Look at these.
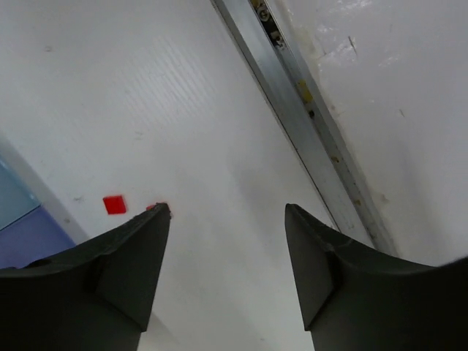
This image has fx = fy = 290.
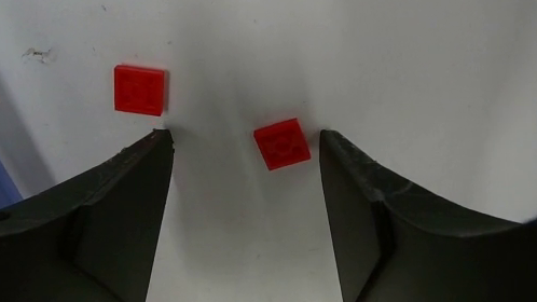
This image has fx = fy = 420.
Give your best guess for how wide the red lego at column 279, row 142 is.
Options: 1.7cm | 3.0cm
1.7cm
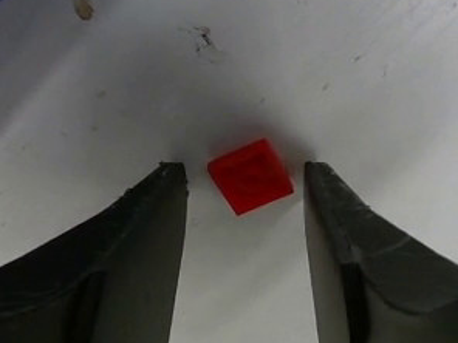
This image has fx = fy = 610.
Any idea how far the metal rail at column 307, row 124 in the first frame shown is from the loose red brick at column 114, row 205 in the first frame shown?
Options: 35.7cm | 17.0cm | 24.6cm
17.0cm
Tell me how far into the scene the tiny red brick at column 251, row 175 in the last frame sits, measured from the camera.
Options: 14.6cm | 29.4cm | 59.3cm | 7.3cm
14.6cm
